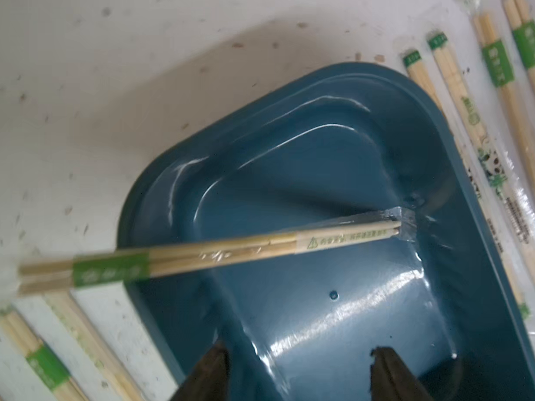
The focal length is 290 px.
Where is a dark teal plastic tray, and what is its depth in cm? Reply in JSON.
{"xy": [341, 146], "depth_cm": 19.2}
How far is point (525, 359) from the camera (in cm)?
15.2
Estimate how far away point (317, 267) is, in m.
0.199
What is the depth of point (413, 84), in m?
0.136
